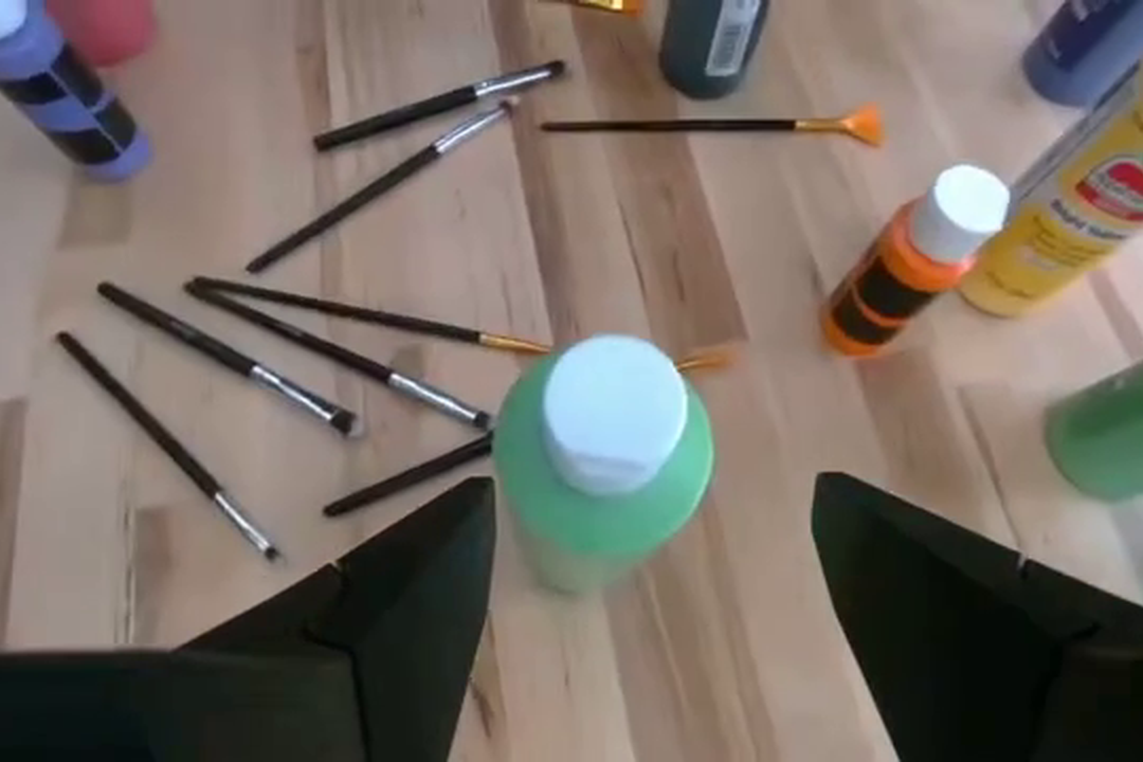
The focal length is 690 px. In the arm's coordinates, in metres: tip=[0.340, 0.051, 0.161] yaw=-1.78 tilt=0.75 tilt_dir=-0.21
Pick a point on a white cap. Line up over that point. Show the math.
White cap: pixel (600, 458)
Going straight down, the gripper lands at: (650, 539)
Offset right in the picture ≈ -0.011 m
Offset up in the picture ≈ 0.011 m
Picture right, in the arm's axes = (cos(yaw), sin(yaw)) = (cos(-1.78), sin(-1.78)) = (-0.208, -0.978)
Picture up, in the arm's axes = (-sin(yaw), cos(yaw)) = (0.978, -0.208)
Move = offset right × picture right + offset up × picture up = -0.011 × (-0.208, -0.978) + 0.011 × (0.978, -0.208) = (0.013, 0.008) m
New position = tip + move = (0.340, 0.051) + (0.013, 0.008) = (0.353, 0.059) m
Distance to move = √(0.013² + 0.008²) = 0.015 m
Lined up to begin with (within 0.02 m)? 0.015 < 0.02, so yes
